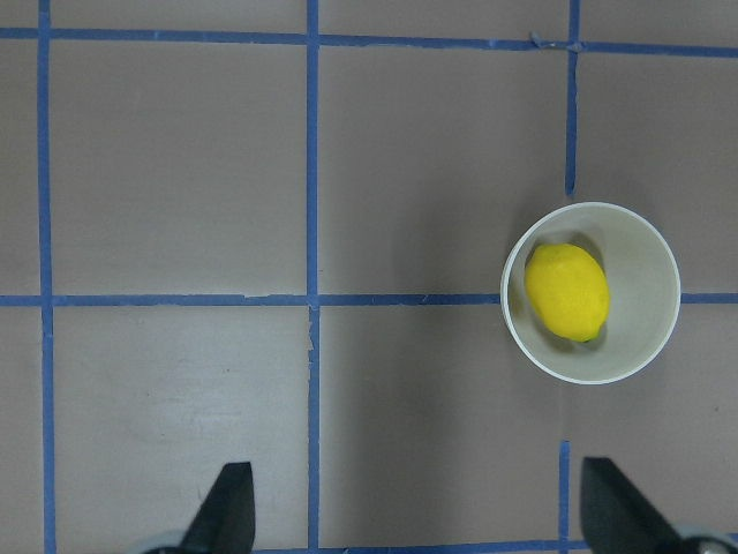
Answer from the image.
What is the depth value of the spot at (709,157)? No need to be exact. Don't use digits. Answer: five hundred five millimetres
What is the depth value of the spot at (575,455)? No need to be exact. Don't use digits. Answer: five hundred twenty-eight millimetres
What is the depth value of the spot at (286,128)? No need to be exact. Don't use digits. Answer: four hundred eighty millimetres
